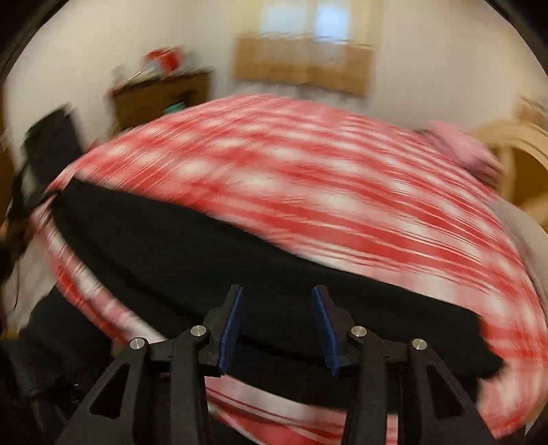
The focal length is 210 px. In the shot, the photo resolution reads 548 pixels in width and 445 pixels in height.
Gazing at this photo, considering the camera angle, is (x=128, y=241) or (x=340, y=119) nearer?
(x=128, y=241)

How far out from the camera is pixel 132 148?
0.498 m

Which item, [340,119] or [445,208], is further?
[340,119]

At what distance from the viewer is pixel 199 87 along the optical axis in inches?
75.09

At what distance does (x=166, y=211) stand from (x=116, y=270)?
0.134 meters

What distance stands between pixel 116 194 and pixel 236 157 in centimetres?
29.1

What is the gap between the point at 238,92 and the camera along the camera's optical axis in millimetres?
2045

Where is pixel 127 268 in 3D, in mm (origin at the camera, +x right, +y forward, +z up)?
(-203, 233, -46)

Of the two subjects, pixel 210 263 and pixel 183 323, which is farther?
pixel 210 263

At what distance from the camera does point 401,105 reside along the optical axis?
1.586 metres

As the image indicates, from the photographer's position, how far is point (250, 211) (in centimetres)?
33.8

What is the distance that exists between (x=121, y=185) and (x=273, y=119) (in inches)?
25.01

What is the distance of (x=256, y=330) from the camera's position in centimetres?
19.6

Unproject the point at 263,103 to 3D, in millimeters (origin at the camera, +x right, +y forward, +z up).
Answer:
(-71, 1038, 750)

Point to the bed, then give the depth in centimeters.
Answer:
(308, 177), 43.3 centimeters

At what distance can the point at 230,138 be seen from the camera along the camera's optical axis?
1.885ft

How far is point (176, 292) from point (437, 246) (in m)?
0.439

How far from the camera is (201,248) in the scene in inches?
10.76
